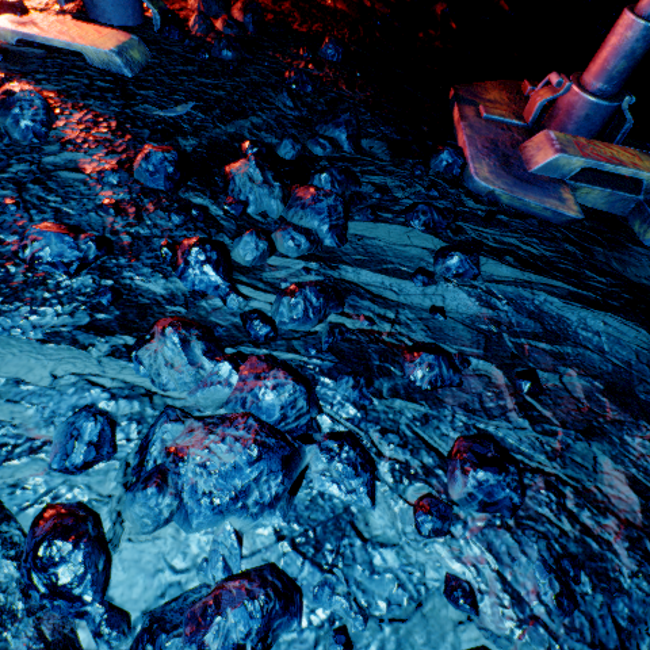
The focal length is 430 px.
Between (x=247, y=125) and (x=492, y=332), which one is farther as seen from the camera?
(x=247, y=125)

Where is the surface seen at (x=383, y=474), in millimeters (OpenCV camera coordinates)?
(185, 457, 1395)

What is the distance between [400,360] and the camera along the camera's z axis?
5.49ft

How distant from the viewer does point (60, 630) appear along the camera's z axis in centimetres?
108

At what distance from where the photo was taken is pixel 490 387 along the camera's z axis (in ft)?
5.46

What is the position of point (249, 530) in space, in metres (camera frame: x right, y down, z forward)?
(-0.20, 0.55, 1.25)

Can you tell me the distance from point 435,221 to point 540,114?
197 centimetres

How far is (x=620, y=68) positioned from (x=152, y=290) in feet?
9.99

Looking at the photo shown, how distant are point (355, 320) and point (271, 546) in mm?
855

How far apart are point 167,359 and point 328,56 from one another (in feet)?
9.17

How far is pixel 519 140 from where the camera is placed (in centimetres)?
283

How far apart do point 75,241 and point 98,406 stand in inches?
24.5

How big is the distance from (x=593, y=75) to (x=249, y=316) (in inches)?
110

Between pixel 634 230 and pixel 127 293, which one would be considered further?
pixel 634 230

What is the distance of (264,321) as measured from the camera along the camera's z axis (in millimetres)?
1599

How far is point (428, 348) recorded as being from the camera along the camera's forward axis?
1666 mm

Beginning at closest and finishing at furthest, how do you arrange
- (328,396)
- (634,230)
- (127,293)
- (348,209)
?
(328,396) < (127,293) < (348,209) < (634,230)

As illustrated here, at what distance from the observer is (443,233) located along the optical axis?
7.13ft

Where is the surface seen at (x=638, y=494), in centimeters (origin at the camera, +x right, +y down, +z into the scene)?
(104, 56, 148)

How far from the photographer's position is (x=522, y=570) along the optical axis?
4.19 ft

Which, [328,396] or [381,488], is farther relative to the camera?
[328,396]

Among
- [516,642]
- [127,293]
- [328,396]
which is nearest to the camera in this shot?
[516,642]

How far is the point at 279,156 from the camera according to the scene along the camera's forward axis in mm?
2408
